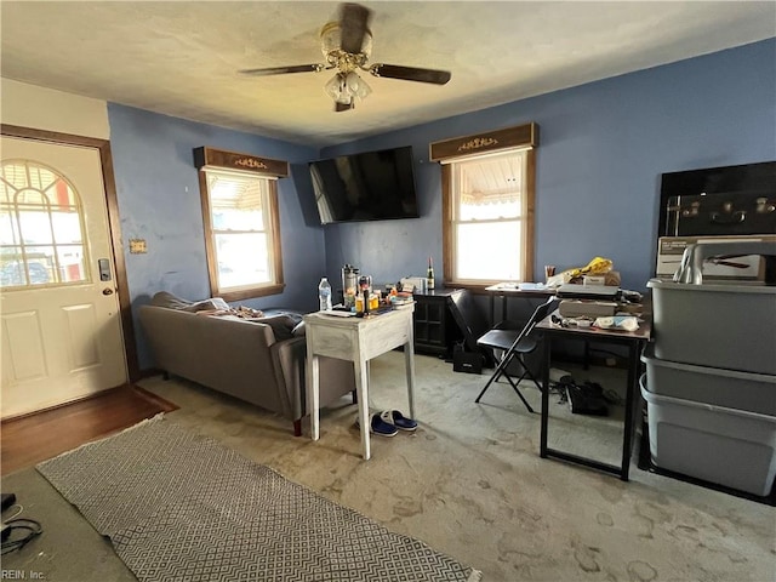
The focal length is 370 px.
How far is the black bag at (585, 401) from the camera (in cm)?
262.5
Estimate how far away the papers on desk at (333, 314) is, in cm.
213.5
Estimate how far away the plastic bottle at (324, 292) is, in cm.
250.4
